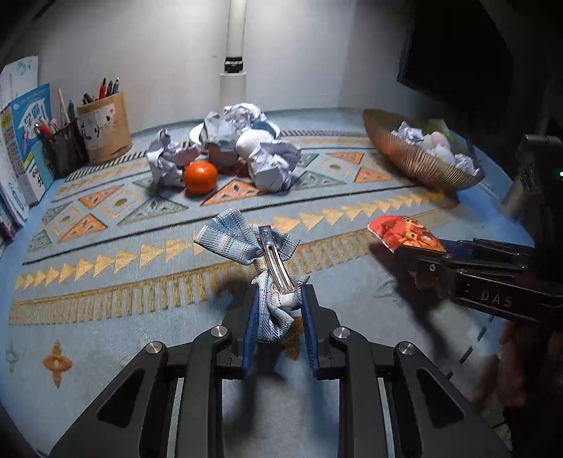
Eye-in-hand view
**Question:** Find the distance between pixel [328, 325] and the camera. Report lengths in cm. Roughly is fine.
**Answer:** Approximately 8 centimetres.

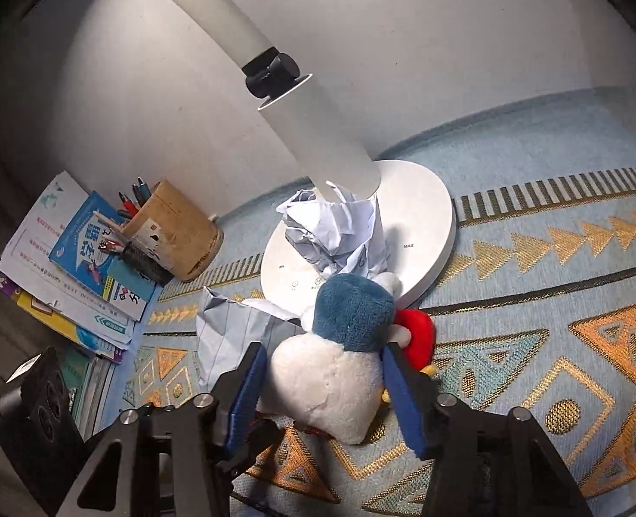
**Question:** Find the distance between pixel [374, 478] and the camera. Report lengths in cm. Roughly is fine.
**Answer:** Approximately 10 centimetres.

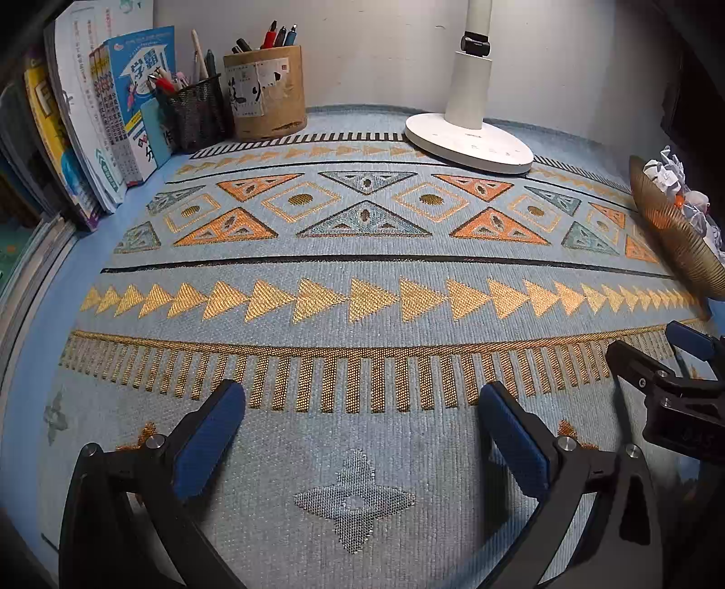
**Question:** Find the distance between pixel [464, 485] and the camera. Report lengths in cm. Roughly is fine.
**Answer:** Approximately 9 centimetres.

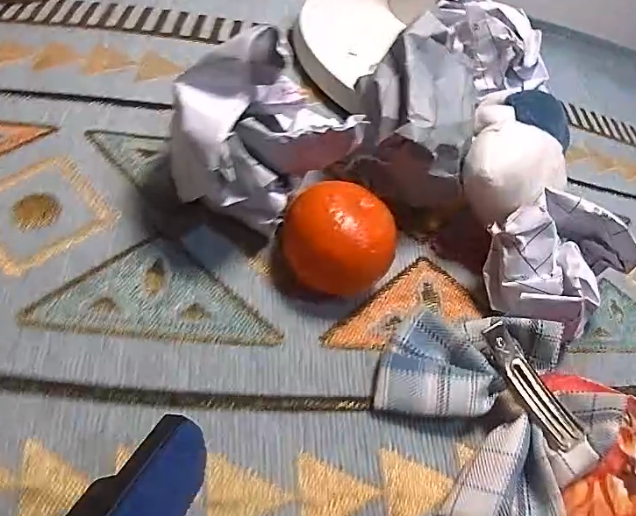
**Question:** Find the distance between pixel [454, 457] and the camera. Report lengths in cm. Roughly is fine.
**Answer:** Approximately 16 centimetres.

